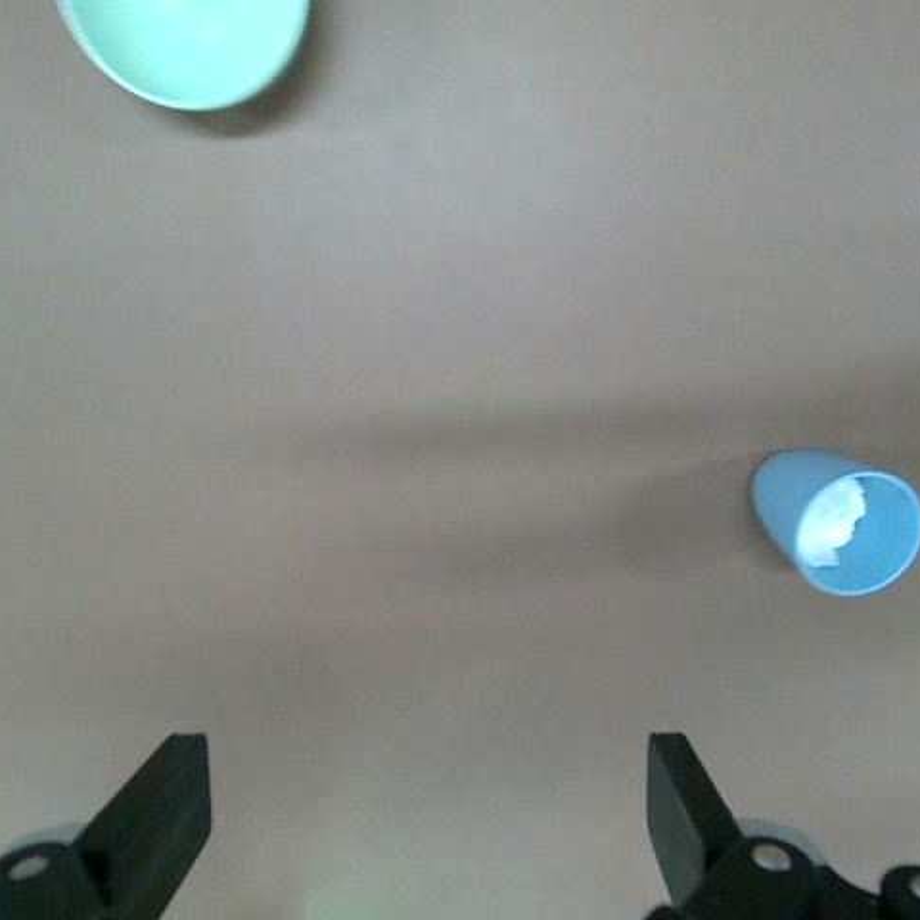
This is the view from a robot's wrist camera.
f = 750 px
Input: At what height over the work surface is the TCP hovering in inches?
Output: 14.1 inches
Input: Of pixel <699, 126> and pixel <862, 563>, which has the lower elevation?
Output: pixel <699, 126>
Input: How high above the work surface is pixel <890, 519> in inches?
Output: 2.5 inches
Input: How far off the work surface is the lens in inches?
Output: 19.6 inches
